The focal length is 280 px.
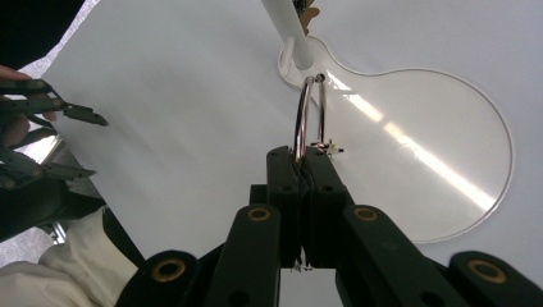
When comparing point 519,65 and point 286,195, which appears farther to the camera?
point 519,65

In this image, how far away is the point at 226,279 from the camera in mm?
50

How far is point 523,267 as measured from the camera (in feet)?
0.80

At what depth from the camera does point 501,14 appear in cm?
26.2

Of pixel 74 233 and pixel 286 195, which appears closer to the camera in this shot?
pixel 286 195

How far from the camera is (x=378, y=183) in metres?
0.27

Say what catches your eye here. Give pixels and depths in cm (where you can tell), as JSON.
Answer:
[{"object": "pole", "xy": [286, 30], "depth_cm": 22.8}, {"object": "ring", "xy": [307, 115]}]

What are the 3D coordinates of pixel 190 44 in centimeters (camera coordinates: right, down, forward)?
(-10.6, -14.4, 36.6)

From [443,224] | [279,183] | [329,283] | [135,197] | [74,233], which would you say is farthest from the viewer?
[74,233]

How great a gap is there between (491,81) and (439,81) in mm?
44

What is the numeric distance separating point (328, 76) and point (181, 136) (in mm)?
198

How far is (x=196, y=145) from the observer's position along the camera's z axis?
0.35 meters

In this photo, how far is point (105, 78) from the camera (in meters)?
0.41

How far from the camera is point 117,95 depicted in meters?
0.40

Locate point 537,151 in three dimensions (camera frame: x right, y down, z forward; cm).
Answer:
(23.6, -0.1, 24.6)

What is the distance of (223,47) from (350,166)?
214mm

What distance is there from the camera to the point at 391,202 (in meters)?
0.27

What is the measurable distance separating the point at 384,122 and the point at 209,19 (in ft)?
0.83
